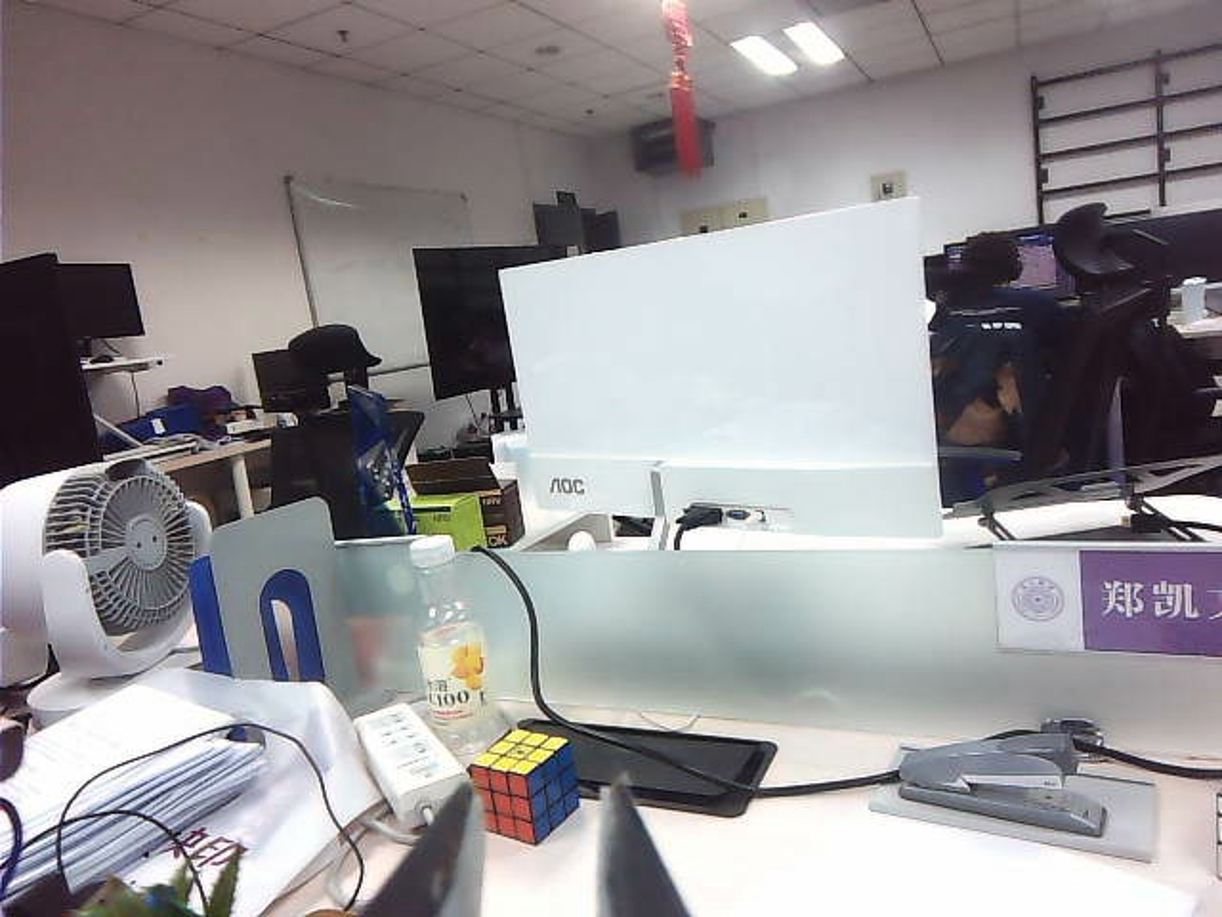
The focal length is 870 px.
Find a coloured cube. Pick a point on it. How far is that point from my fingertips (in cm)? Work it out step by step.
Where the fingertips would meet: pixel (540, 793), depth ≈ 9.6 cm
Coloured cube: pixel (526, 784), depth ≈ 65.7 cm
Ahead = object depth - fingertip depth = 65.7 - 9.6 = 56.1 cm
Right of the fingertips ≈ -6.4 cm
Down from the fingertips ≈ 21.1 cm
Straight-line distance = √(ahead² + right² + down²) = √(56.1² + (-6.4)² + 21.1²) = 60.3 cm
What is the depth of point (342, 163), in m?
5.27
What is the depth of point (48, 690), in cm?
100.8
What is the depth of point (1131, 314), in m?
1.44
